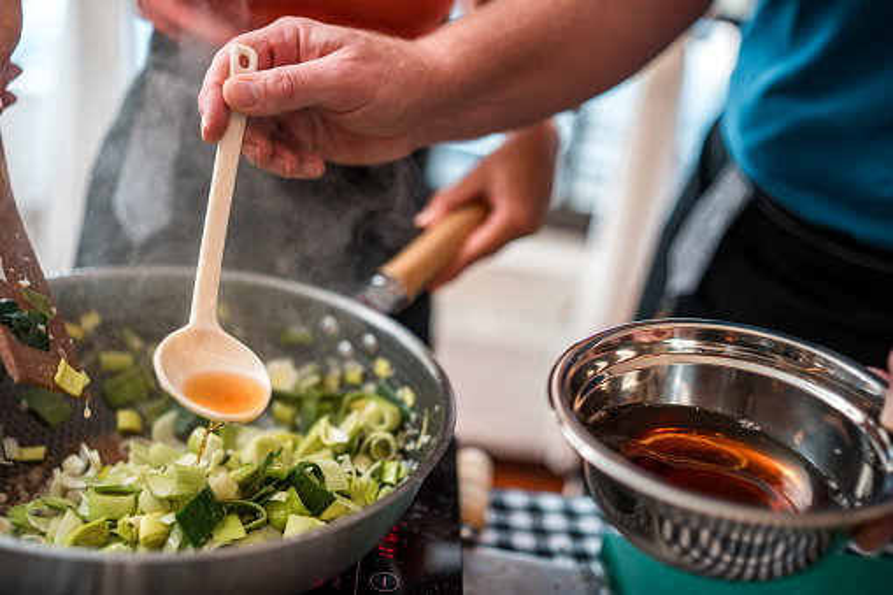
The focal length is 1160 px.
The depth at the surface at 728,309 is 1112 mm.
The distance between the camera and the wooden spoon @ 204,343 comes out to 827 mm.
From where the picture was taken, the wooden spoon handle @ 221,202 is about 790 mm away.
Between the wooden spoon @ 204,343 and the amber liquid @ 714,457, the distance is 362 mm.
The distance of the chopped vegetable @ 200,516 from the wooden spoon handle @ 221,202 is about 210 mm.
